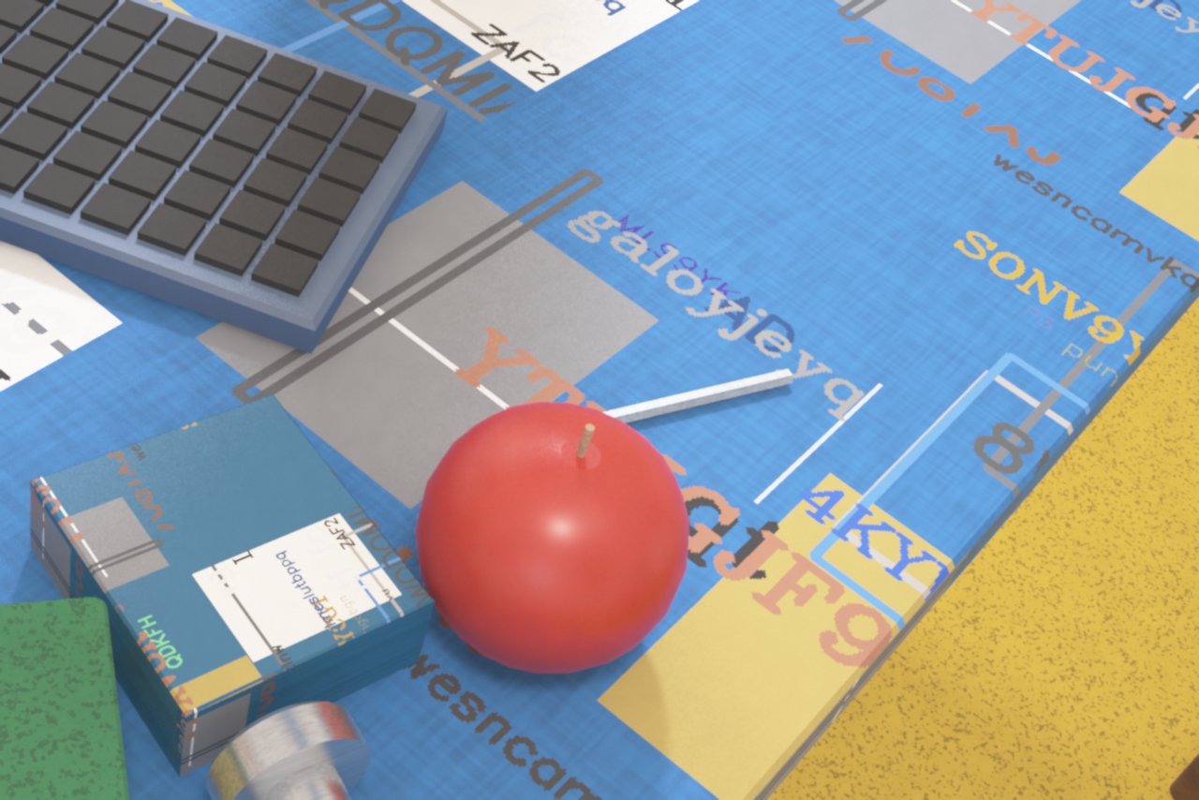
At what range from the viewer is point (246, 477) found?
1.500 ft

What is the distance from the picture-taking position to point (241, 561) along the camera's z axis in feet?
1.437

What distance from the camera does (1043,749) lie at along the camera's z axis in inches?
62.08

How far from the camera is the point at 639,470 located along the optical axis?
442 mm

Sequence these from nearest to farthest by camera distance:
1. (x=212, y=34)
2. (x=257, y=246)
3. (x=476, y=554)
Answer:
1. (x=476, y=554)
2. (x=257, y=246)
3. (x=212, y=34)

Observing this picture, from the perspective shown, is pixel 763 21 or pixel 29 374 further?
pixel 763 21

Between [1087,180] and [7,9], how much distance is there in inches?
16.83

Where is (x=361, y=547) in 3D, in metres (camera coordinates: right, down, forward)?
(-0.063, 0.039, 0.450)

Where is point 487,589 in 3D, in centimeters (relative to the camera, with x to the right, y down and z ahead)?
(-2.8, 4.8, 43.0)

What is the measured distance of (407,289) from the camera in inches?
22.26

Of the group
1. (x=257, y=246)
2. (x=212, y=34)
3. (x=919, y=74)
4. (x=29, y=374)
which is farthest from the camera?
(x=919, y=74)

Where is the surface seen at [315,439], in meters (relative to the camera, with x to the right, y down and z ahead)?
(-0.085, 0.012, 0.511)

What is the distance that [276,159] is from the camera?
0.571 metres

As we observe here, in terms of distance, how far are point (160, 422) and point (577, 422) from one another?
0.442ft

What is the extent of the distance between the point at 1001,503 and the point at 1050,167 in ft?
0.669

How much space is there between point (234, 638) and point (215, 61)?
0.255 meters

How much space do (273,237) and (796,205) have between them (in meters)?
0.208

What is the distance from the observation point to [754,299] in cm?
60.4

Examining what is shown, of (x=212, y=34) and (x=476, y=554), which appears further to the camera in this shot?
(x=212, y=34)

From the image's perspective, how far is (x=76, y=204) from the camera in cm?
53.3

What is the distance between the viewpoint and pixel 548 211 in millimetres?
611

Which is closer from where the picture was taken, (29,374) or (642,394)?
(29,374)

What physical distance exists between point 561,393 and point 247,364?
3.92 inches
